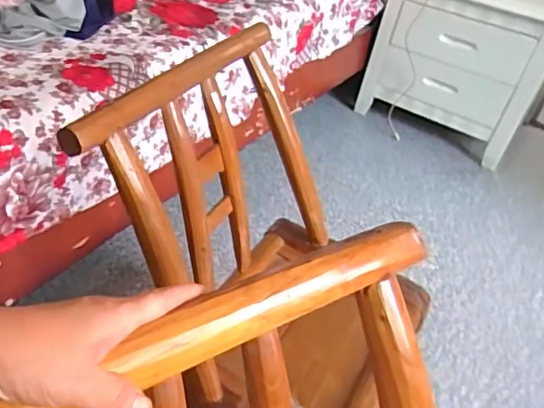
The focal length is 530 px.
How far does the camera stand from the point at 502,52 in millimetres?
1478

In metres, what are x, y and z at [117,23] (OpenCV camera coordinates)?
(-0.302, -0.354, 0.977)

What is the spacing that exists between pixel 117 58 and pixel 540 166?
1346 mm

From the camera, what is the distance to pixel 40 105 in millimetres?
719

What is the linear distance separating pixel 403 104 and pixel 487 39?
30.4cm

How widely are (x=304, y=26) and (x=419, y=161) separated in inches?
22.21

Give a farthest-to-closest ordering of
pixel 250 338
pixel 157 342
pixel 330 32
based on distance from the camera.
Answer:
pixel 330 32
pixel 250 338
pixel 157 342

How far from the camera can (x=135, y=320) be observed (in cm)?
31.6

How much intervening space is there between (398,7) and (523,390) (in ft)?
3.258

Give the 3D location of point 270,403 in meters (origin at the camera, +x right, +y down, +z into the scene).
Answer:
(-0.004, 0.135, 0.390)

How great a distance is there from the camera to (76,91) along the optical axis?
2.509ft

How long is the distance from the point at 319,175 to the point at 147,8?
658mm

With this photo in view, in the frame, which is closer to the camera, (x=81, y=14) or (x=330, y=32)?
(x=81, y=14)

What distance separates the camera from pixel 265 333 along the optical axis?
0.382 metres

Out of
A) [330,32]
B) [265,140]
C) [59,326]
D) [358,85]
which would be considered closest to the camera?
[59,326]

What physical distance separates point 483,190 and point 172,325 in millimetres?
1382

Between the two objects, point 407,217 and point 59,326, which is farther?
point 407,217

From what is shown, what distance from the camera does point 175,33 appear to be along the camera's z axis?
0.991 meters

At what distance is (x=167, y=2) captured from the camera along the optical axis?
111.5 cm

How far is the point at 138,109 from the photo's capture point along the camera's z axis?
1.783 feet

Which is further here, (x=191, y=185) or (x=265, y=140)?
(x=265, y=140)

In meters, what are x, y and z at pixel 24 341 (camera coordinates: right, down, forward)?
(-0.129, 0.071, 0.269)

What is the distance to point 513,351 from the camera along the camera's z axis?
1.194 m
